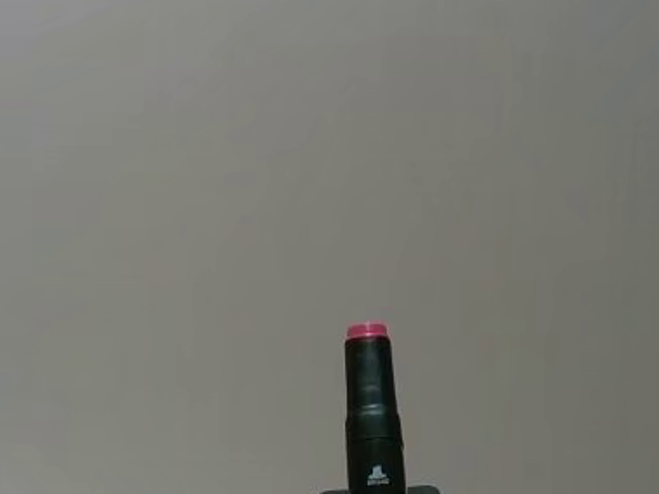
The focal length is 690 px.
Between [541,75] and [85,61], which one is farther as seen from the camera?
[85,61]

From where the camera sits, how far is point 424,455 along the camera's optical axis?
36.2 cm

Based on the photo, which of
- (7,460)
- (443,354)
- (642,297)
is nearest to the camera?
(642,297)

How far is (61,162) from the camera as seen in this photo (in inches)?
17.63

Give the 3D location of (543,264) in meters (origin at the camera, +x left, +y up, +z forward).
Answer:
(-0.105, -0.009, 0.330)

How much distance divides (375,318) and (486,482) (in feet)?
0.347

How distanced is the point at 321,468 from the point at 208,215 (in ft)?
0.531

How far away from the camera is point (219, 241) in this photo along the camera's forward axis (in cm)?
40.5

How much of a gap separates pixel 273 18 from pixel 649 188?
21.2 centimetres

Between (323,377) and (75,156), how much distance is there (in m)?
0.211

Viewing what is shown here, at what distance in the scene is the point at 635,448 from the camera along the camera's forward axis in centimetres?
31.7

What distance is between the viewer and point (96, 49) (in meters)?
0.429

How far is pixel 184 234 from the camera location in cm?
41.4

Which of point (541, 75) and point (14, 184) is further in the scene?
point (14, 184)

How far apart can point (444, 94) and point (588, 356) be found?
0.147 m

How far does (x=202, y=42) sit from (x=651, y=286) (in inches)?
10.74

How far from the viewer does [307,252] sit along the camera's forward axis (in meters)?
0.382

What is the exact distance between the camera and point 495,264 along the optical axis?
0.340 m

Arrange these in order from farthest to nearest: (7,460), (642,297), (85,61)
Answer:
(7,460) > (85,61) > (642,297)

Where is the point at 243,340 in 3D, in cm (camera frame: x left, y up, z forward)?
(5.0, -5.6, 40.4)

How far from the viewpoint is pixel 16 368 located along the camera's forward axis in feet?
1.578

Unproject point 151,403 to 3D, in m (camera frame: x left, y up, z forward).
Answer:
(0.113, -0.100, 0.435)

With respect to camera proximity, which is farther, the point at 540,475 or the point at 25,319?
the point at 25,319
